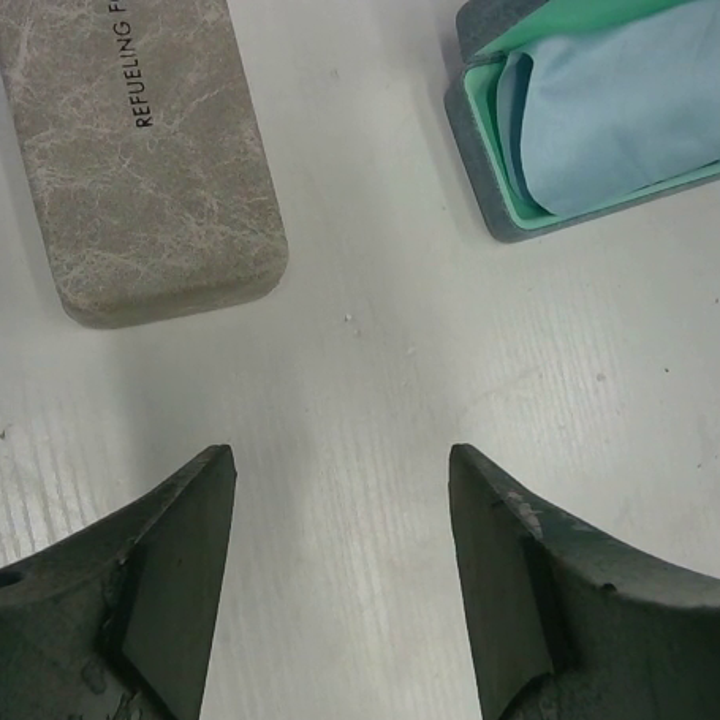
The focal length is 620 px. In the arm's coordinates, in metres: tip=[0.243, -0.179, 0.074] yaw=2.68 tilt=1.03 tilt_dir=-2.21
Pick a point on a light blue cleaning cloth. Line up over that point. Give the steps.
Light blue cleaning cloth: at (611, 111)
Going straight down, the gripper lands at: (290, 458)
Offset right in the image ≈ 0.126 m
Offset up in the image ≈ 0.135 m
Image right, in the arm's axes = (cos(yaw), sin(yaw)) = (cos(2.68), sin(2.68)) = (-0.895, 0.445)
Image up, in the arm's axes = (-sin(yaw), cos(yaw)) = (-0.445, -0.895)
Move = offset right * image right + offset up * image up = 0.126 * (-0.895, 0.445) + 0.135 * (-0.445, -0.895) = (-0.173, -0.065) m
Target = tip + move = (0.243, -0.179) + (-0.173, -0.065) = (0.070, -0.244) m
Length of the move = sqrt((-0.173)^2 + (-0.065)^2) = 0.185 m
Already lined up (within 0.02 m)? 0.185 >= 0.02, so no
